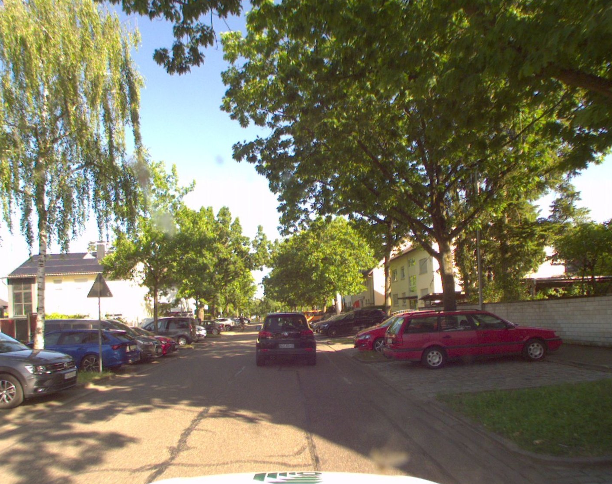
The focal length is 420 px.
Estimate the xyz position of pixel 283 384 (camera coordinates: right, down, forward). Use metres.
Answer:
(-0.52, 3.23, 9.24)

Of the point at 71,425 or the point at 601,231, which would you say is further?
the point at 601,231

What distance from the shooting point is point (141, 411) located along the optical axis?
23.3ft

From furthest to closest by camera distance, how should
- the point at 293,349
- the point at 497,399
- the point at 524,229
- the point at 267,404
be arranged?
the point at 524,229 → the point at 293,349 → the point at 267,404 → the point at 497,399

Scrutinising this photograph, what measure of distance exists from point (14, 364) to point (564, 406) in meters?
9.61

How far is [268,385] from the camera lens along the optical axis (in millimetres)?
9248

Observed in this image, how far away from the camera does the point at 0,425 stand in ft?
22.4

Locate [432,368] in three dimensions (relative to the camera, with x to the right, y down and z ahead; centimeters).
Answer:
(329, 327, 1075)

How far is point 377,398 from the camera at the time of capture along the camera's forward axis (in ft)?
25.1

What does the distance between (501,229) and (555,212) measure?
1.99m

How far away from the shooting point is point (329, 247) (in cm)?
3922

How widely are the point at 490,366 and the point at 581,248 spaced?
527 cm

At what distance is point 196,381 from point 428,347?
6144mm

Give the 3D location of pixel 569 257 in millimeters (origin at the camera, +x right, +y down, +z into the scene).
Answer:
(7848, 548, 13105)

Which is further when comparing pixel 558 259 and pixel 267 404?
pixel 558 259

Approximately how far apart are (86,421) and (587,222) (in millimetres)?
16430

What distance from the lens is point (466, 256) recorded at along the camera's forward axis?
2054cm

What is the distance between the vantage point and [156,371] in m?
14.0

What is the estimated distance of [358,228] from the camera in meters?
22.5

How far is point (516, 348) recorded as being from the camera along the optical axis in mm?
10834

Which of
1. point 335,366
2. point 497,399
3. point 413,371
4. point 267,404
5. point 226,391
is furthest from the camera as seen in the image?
point 335,366

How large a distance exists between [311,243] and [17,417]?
3394 cm

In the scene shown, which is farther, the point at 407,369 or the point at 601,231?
the point at 601,231
